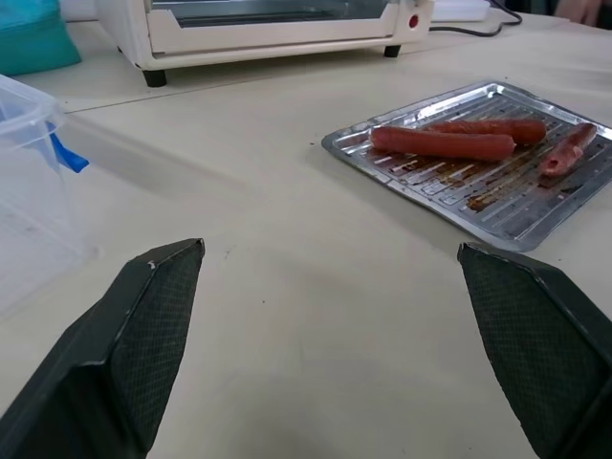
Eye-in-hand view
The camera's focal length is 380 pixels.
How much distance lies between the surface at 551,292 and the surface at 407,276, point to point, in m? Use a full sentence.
Measured in 3D, the distance from the surface at 551,292 to the surface at 407,276 is 0.104 m.
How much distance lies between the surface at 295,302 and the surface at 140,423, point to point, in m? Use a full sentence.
Measured in 3D, the distance from the surface at 295,302 to the surface at 140,423 is 0.095 m.
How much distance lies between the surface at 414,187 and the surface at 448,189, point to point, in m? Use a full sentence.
Measured in 3D, the distance from the surface at 414,187 to the surface at 448,189 is 0.021 m.
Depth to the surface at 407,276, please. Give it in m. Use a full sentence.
In this image, the depth of the surface at 407,276 is roughly 0.172 m.
